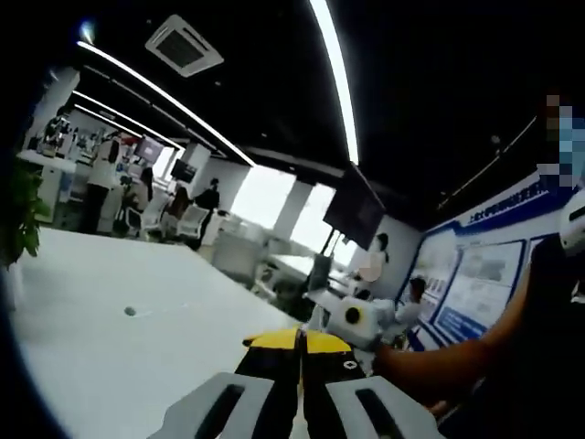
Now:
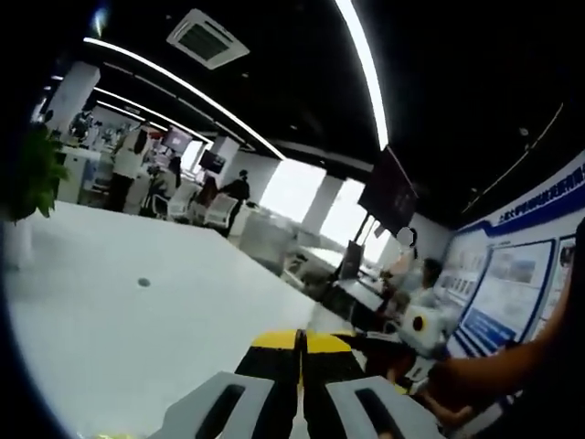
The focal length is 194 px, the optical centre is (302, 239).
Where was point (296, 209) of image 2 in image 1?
[267, 216]
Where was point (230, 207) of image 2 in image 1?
[202, 217]
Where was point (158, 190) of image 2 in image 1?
[131, 203]
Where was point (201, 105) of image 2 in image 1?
[174, 112]
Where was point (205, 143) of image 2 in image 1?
[176, 149]
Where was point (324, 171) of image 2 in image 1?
[293, 177]
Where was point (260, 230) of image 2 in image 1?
[231, 240]
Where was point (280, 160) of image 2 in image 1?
[250, 167]
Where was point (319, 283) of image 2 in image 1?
[291, 290]
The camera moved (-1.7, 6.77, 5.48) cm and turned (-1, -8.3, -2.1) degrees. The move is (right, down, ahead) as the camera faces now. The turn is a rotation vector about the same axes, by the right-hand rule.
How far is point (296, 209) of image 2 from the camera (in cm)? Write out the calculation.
In image 1: (267, 216)
Lens distortion: small
Without the rotation = (267, 216) rotated by (1, 8.3, 2.1) degrees = (296, 212)
Parallax in y = 212 − 209 = 3 px, too small to triangulate
Depth ≈ 524.9 cm
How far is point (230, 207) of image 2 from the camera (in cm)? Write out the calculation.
In image 1: (202, 217)
Lens distortion: too large to triangulate
Depth ≈ 299.0 cm
